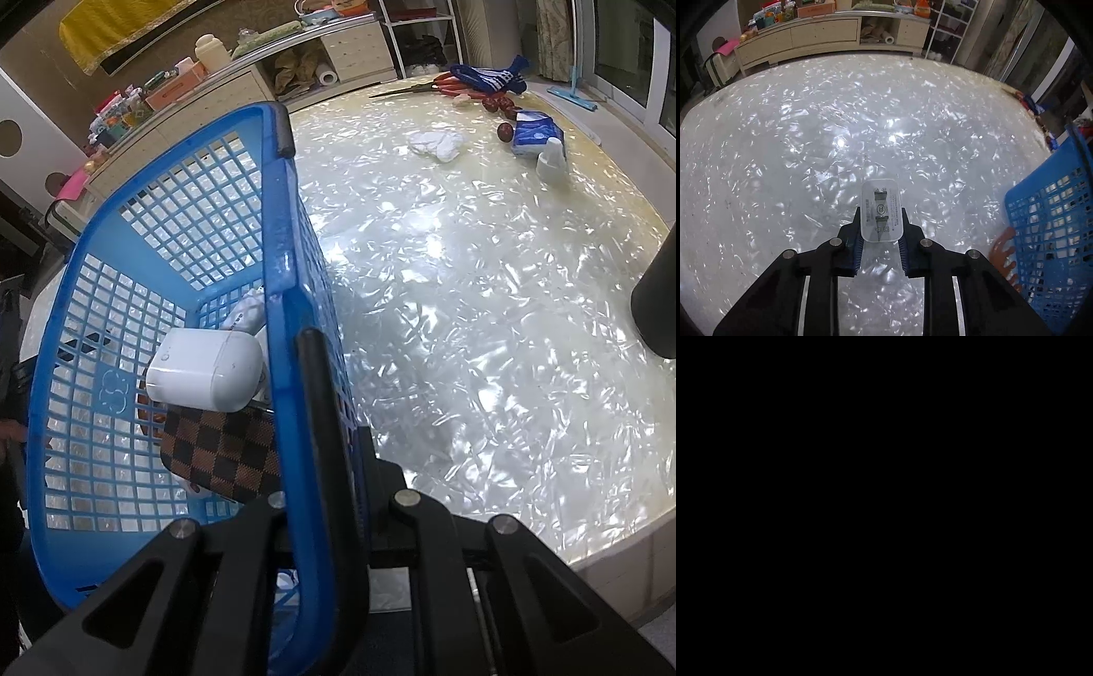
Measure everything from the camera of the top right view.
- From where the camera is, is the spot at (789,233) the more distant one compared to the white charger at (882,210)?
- Yes.
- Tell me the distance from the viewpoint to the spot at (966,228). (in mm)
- 141 mm.
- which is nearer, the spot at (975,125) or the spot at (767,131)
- The spot at (767,131).
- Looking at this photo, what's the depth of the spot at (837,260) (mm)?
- 67 mm.
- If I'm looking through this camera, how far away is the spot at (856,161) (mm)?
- 157 mm.
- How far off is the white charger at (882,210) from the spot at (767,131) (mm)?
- 177 mm.
